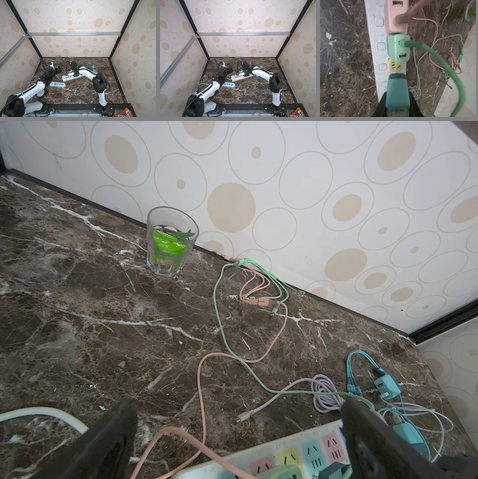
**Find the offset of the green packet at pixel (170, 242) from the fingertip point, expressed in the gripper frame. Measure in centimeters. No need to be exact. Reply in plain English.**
11cm left, 0cm up and 27cm forward.

